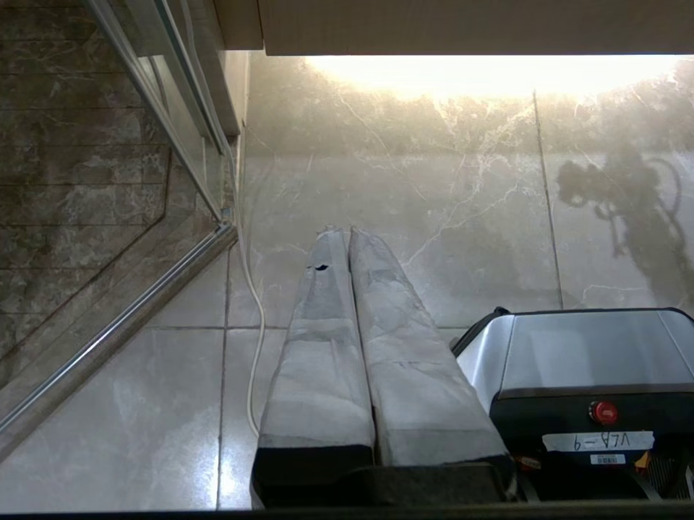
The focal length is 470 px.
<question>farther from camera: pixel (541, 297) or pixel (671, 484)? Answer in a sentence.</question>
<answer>Of the pair pixel (541, 297) and pixel (671, 484), the one farther out is pixel (541, 297).</answer>
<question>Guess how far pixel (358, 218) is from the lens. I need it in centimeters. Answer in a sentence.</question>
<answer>The distance between the lens and pixel (358, 218) is 80.1 centimeters.</answer>
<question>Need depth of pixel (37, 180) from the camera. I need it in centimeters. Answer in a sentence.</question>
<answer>The image puts pixel (37, 180) at a depth of 81.3 centimeters.</answer>
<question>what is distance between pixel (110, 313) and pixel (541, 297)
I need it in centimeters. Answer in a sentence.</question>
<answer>The direct distance between pixel (110, 313) and pixel (541, 297) works out to 74.5 centimeters.</answer>
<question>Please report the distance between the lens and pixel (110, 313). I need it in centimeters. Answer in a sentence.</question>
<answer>From the lens, pixel (110, 313) is about 76.3 centimeters away.</answer>
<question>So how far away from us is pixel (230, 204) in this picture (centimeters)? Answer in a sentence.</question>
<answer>The camera is separated from pixel (230, 204) by 82.0 centimeters.</answer>
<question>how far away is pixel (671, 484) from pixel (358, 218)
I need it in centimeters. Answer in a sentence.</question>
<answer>Between pixel (358, 218) and pixel (671, 484), the distance is 53.9 centimeters.</answer>
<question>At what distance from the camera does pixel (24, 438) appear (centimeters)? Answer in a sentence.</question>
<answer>In camera coordinates, pixel (24, 438) has a depth of 71.7 centimeters.</answer>
